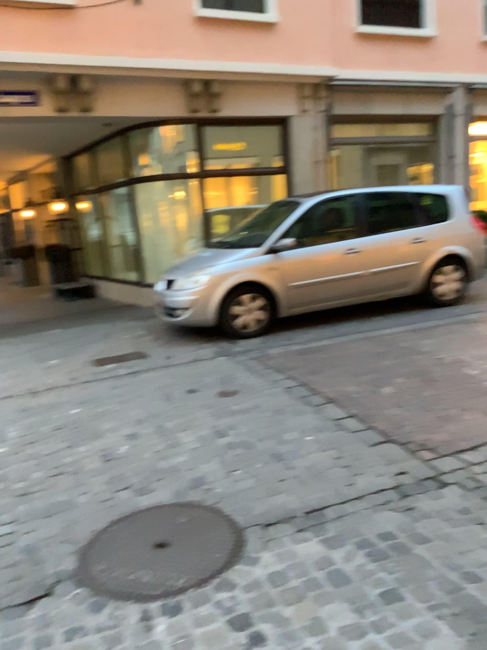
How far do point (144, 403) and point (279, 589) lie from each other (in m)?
2.31

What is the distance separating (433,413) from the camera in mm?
3514

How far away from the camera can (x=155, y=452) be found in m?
3.28

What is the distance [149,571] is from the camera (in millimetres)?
2203

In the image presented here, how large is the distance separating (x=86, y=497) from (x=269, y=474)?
3.16ft

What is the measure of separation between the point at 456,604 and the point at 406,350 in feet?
10.3

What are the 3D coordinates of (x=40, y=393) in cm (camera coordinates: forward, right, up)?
(457, -170, -64)

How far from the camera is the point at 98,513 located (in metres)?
2.68

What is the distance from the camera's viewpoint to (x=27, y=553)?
2.39 m

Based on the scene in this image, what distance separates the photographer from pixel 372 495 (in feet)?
8.70

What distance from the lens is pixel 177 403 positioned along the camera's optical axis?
4.06 meters

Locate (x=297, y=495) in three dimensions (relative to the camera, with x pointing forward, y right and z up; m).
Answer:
(2.70, 0.27, -0.88)

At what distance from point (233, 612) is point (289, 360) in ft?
10.2

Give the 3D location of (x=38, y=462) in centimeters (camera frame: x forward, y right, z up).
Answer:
(325, -122, -86)

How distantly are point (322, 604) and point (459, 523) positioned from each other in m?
0.79

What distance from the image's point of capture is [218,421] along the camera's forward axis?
12.0ft

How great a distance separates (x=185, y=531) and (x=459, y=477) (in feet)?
4.57

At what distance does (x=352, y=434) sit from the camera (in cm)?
335
